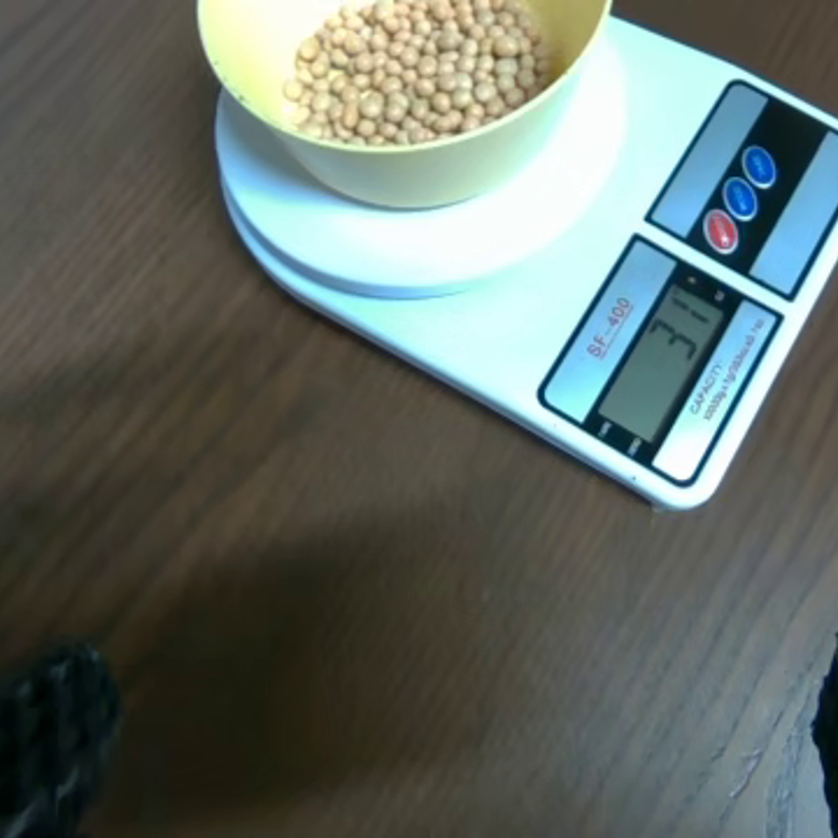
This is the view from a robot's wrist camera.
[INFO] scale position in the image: x=420, y=254
